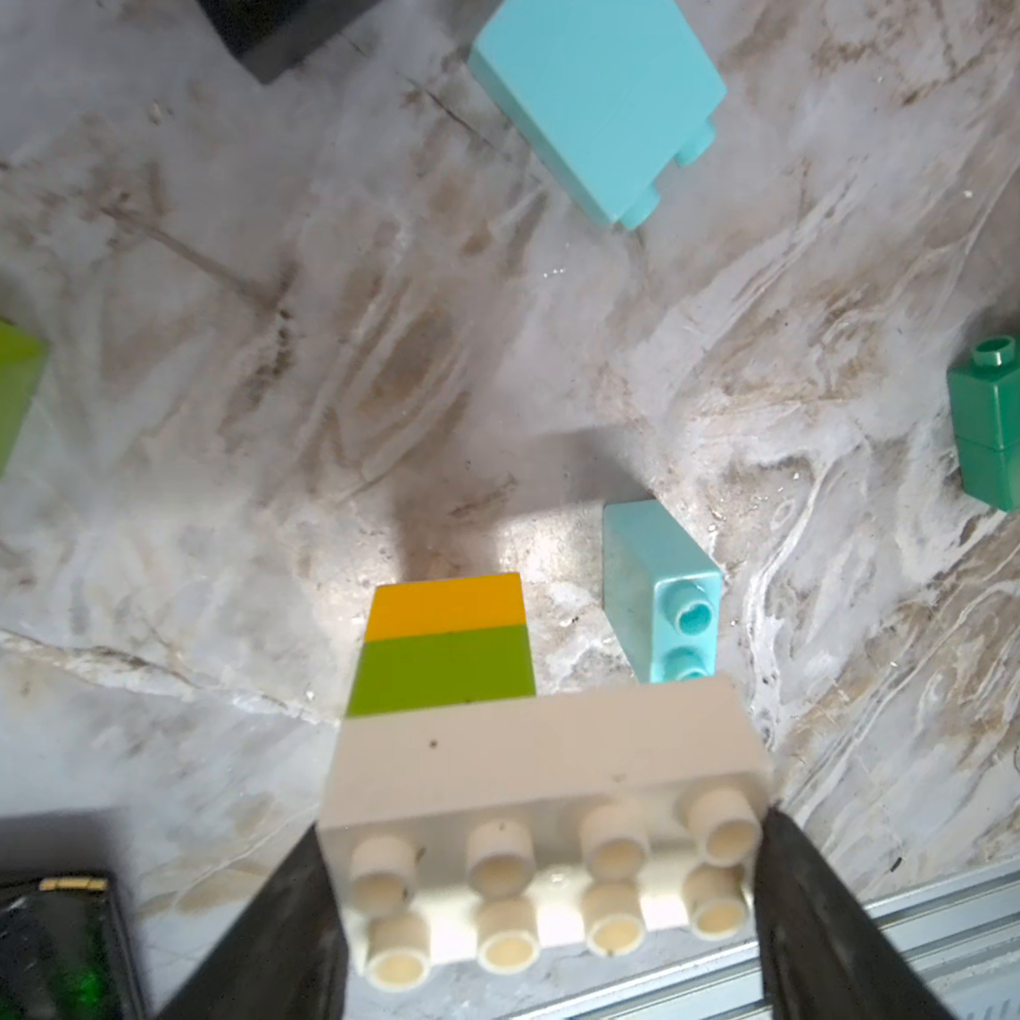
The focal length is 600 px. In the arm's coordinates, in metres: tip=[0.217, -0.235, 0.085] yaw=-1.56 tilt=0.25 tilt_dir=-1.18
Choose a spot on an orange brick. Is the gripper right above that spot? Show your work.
Orange brick: at (448, 606)
Spot straight below the gripper: (553, 845)
Gap right in the image: about -0.012 m
Gap up in the image: about 0.020 m
Image right, in the arm's axes = (cos(yaw), sin(yaw)) = (cos(-1.56), sin(-1.56)) = (0.011, -1.000)
Image up, in the arm's axes = (-sin(yaw), cos(yaw)) = (1.000, 0.011)
Move = gap right * image right + gap up * image up = -0.012 * (0.011, -1.000) + 0.020 * (1.000, 0.011) = (0.020, 0.012) m
Goal = tip + move = (0.217, -0.235) + (0.020, 0.012) = (0.237, -0.223) m
Distance to move = sqrt(0.020^2 + 0.012^2) = 0.023 m
Lined up (within 0.02 m)? 0.023 >= 0.02, so no
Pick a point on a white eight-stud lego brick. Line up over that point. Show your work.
White eight-stud lego brick: at (533, 784)
Spot straight below the gripper: (553, 845)
Gap right in the image: about -0.004 m
Gap up in the image: about 0.018 m
Image right, in the arm's axes = (cos(yaw), sin(yaw)) = (cos(-1.56), sin(-1.56)) = (0.011, -1.000)
Image up, in the arm's axes = (-sin(yaw), cos(yaw)) = (1.000, 0.011)
Move = gap right * image right + gap up * image up = -0.004 * (0.011, -1.000) + 0.018 * (1.000, 0.011) = (0.018, 0.004) m
Goal = tip + move = (0.217, -0.235) + (0.018, 0.004) = (0.235, -0.231) m
Distance to move = sqrt(0.018^2 + 0.004^2) = 0.018 m
Lined up before moving (within 0.02 m)? 0.018 < 0.02, so yes
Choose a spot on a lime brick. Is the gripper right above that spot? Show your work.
Lime brick: at (443, 673)
Spot straight below the gripper: (553, 845)
Gap right in the image: about -0.014 m
Gap up in the image: about 0.018 m
Image right, in the arm's axes = (cos(yaw), sin(yaw)) = (cos(-1.56), sin(-1.56)) = (0.011, -1.000)
Image up, in the arm's axes = (-sin(yaw), cos(yaw)) = (1.000, 0.011)
Move = gap right * image right + gap up * image up = -0.014 * (0.011, -1.000) + 0.018 * (1.000, 0.011) = (0.018, 0.014) m
Goal = tip + move = (0.217, -0.235) + (0.018, 0.014) = (0.235, -0.221) m
Distance to move = sqrt(0.018^2 + 0.014^2) = 0.023 m
Lined up (within 0.02 m)? 0.023 >= 0.02, so no
